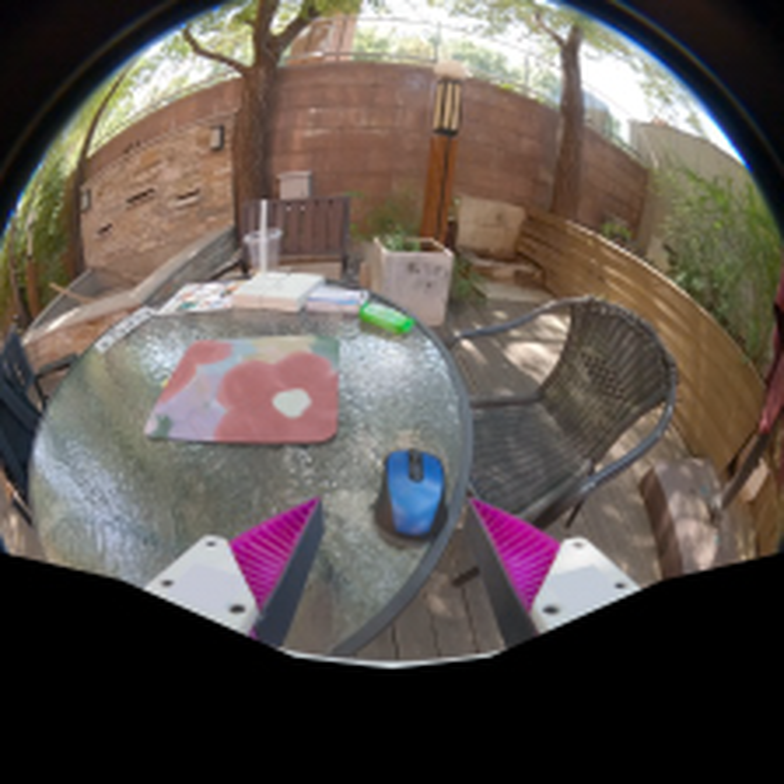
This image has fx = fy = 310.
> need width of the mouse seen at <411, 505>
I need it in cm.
5.3 cm
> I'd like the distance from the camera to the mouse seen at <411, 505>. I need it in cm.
23.4 cm
